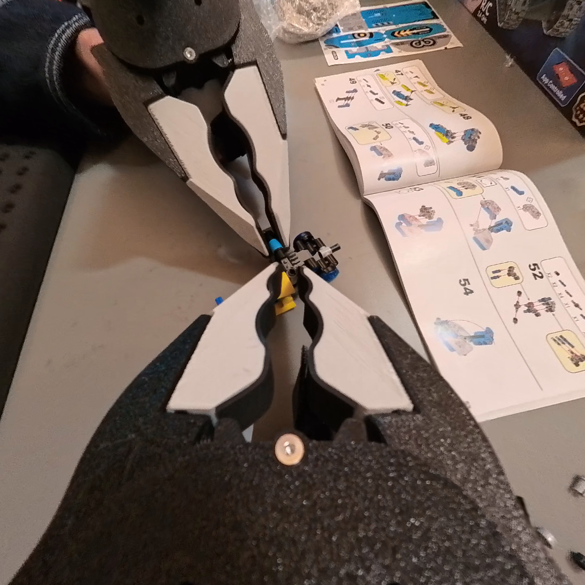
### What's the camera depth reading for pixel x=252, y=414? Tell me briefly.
The image puts pixel x=252, y=414 at a depth of 73 mm.

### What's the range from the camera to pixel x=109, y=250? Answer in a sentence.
Seen from the camera, pixel x=109, y=250 lies at a depth of 209 mm.

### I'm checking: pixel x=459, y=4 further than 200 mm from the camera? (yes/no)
yes

